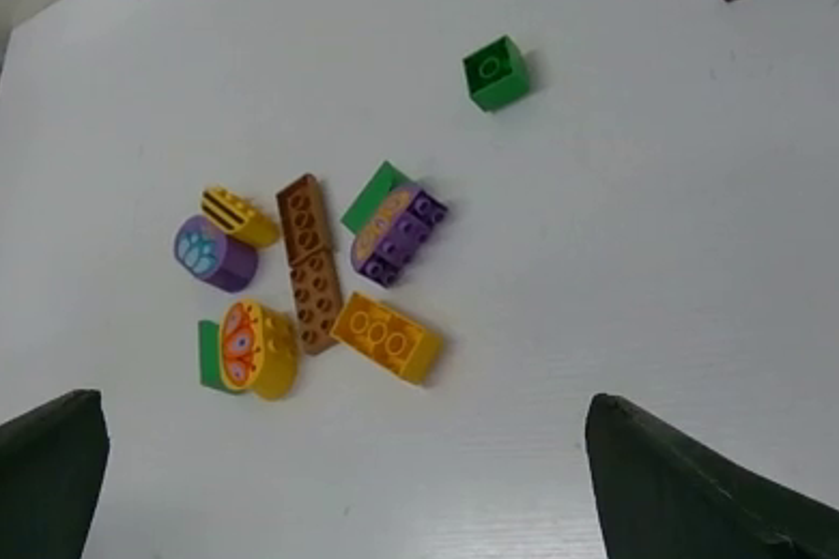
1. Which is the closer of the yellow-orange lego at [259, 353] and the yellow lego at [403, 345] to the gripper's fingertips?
The yellow lego.
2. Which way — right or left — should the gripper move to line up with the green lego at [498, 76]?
Right.
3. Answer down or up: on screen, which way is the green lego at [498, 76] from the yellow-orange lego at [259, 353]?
Up.
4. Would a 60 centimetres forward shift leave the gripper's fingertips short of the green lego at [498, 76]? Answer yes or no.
No.
